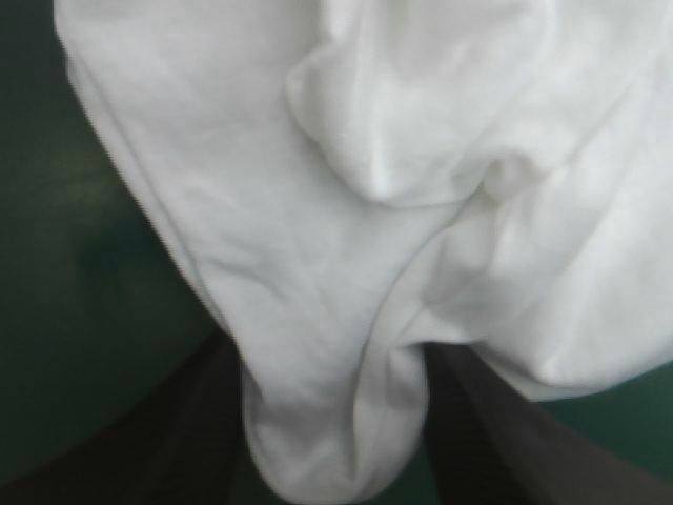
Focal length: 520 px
Question: What horizontal-and-vertical displacement aligns the gripper with the T-shirt at [347, 210]? Reply in plain English.
Answer: Move the gripper 0.1 cm right and 3.8 cm up.

